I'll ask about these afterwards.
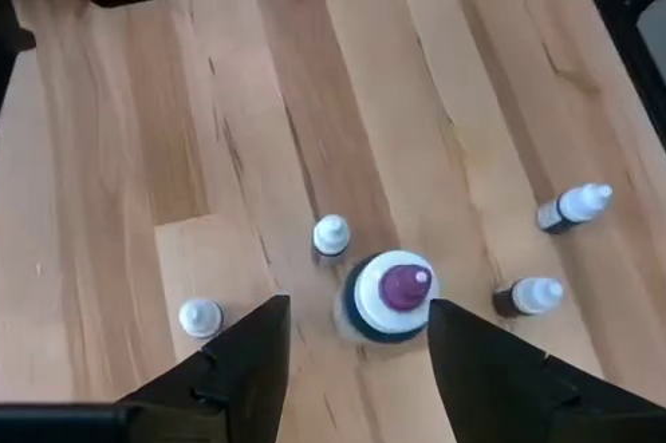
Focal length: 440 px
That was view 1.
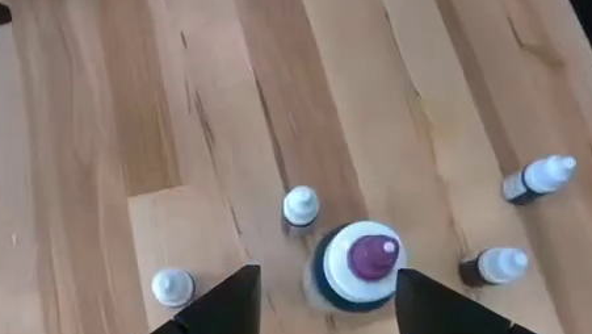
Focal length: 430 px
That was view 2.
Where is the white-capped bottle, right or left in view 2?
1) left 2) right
2)

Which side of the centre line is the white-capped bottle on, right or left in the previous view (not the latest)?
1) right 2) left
1)

